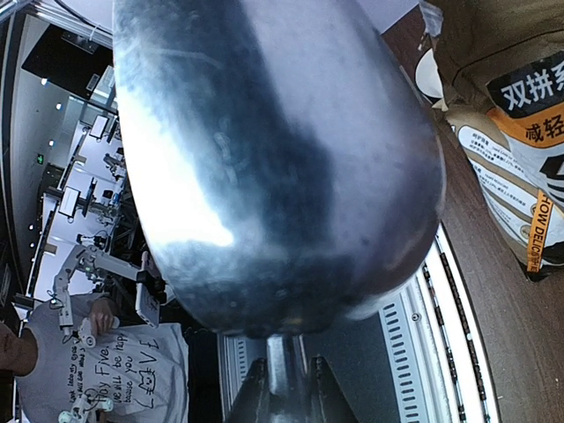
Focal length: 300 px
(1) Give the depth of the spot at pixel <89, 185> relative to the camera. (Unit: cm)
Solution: ~303.5 centimetres
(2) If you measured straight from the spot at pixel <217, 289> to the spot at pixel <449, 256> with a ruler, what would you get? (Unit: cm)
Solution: ~36.2 centimetres
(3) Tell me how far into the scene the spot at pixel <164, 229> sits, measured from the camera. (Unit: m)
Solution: ~0.062 metres
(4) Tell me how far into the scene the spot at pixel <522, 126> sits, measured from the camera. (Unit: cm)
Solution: ~10.3 centimetres
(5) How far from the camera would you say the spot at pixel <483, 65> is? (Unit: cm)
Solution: ~9.6 centimetres
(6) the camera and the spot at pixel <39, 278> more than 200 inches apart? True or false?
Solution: false
